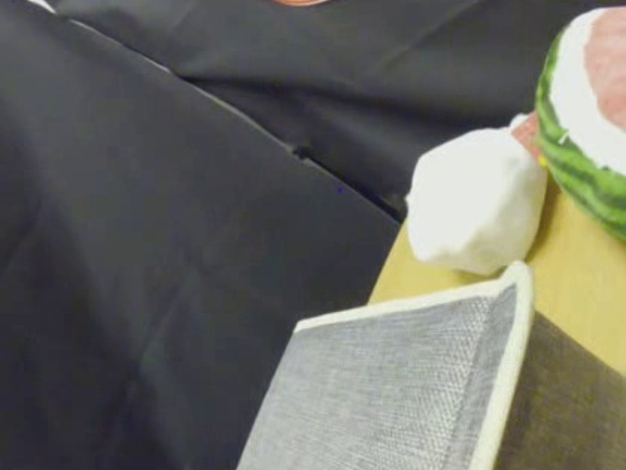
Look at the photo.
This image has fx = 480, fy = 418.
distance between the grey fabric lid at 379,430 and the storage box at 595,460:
8.9 cm.
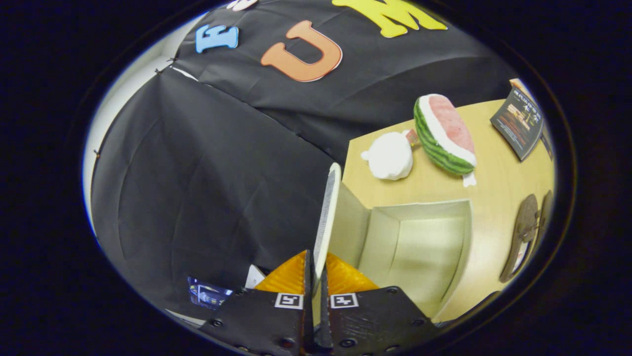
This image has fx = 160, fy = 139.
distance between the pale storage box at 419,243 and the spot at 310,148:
82.4 cm.
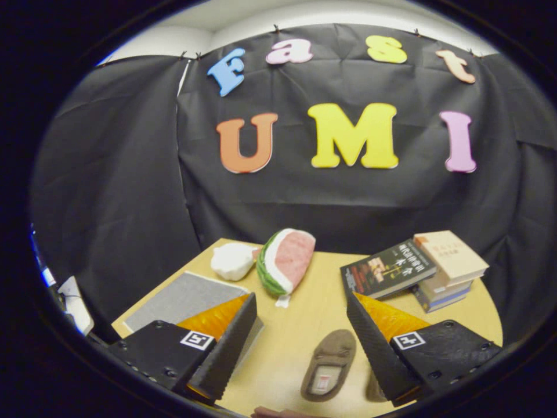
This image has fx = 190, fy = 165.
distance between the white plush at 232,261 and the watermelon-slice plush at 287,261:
18.5 cm.
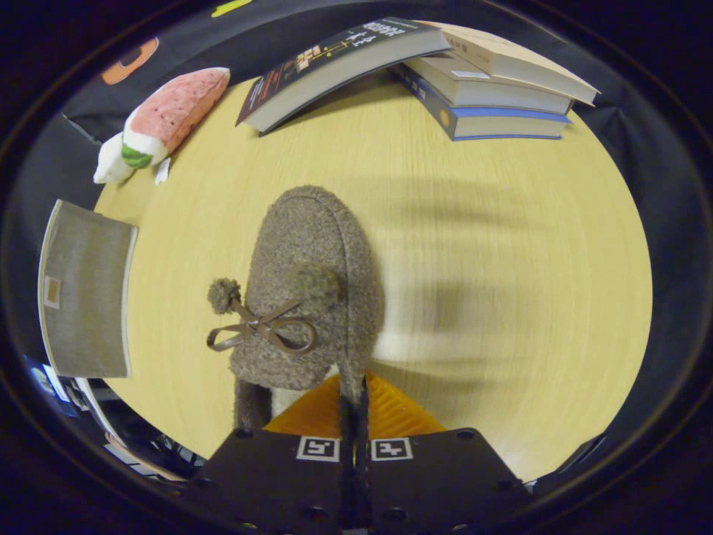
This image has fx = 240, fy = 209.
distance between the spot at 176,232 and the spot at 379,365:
28.0 cm.
